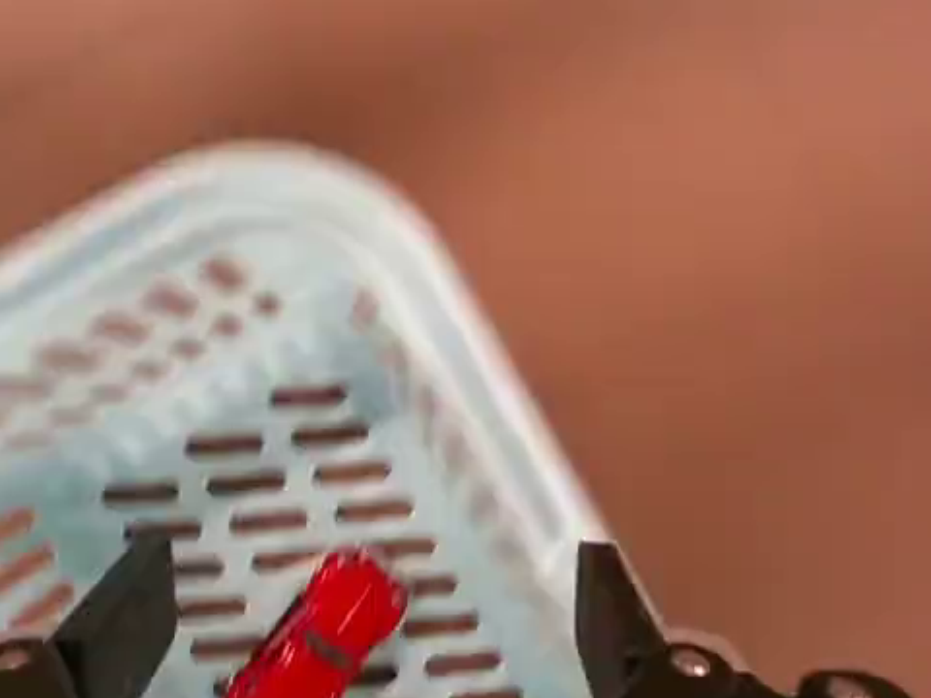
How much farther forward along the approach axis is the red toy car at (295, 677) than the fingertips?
17.0 cm
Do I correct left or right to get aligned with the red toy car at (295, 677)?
left
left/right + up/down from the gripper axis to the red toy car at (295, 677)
left: 5.1 cm, down: 13.8 cm
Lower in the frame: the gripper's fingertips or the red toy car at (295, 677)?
the red toy car at (295, 677)
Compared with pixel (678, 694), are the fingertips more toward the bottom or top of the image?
top
